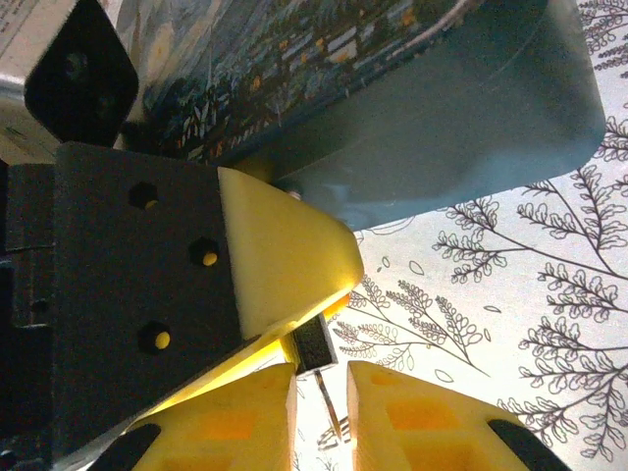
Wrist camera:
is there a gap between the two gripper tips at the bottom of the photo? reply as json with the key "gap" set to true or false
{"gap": true}
How much farther from the camera is the point at 611,21 than the point at 61,287, in millimetres? Roughly is fine.
40
Is the gap between the camera and the point at 17,330 smaller than 31 millimetres?
No
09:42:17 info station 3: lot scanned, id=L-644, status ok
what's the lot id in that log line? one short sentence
the lot id is L-644.
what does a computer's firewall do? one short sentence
it filters network traffic to block connections that aren't allowed.
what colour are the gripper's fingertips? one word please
yellow
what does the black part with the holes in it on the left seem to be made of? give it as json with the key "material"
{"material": "plastic"}
How far is the point at 611,21 to the spot near 314,342, in millimetres? Roughly is fine.
121
